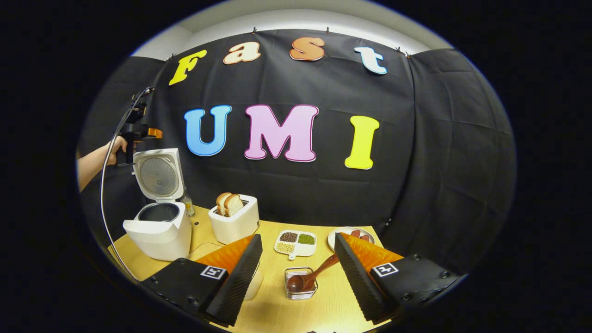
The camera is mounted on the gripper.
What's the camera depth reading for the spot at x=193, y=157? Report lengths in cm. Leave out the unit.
70.9
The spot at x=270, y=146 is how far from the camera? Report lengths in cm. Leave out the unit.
70.2
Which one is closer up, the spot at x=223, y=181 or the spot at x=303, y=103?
spot at x=303, y=103
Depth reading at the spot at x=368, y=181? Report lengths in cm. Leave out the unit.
74.0
